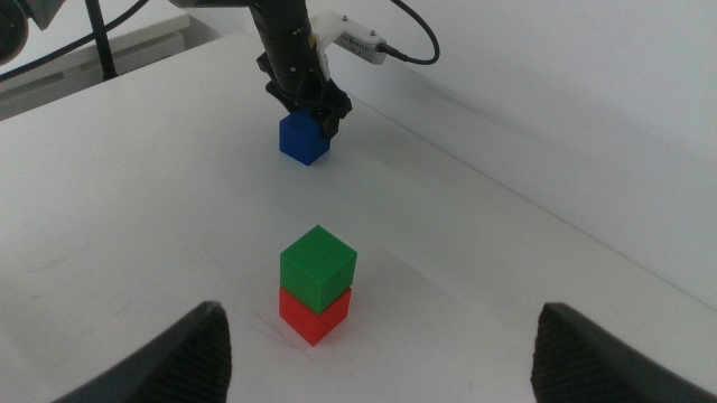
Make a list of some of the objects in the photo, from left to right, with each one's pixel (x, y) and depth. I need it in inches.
red cube: [313, 327], 19.3 in
green cube: [316, 269], 17.4 in

